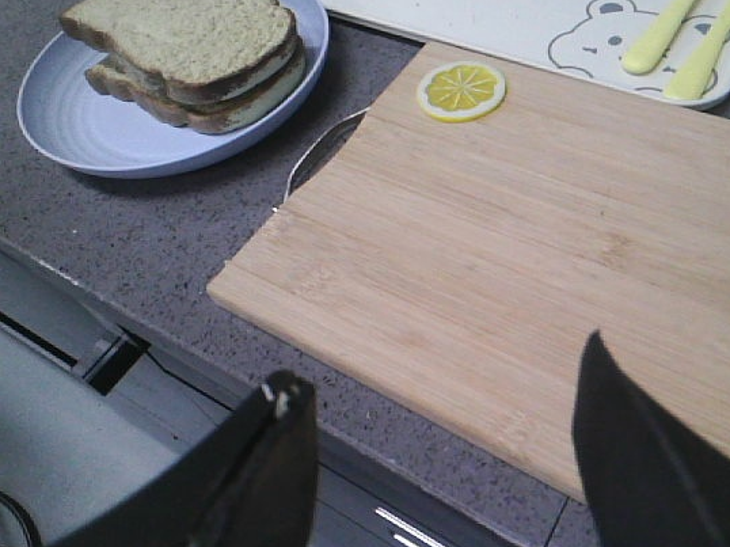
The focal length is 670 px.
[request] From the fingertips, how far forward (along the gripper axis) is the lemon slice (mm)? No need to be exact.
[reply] 341 mm
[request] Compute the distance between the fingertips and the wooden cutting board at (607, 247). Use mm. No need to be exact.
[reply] 251 mm
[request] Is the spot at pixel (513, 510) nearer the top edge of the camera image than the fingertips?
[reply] no
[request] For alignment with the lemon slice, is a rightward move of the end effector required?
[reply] yes
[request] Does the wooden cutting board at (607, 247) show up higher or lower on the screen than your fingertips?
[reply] higher
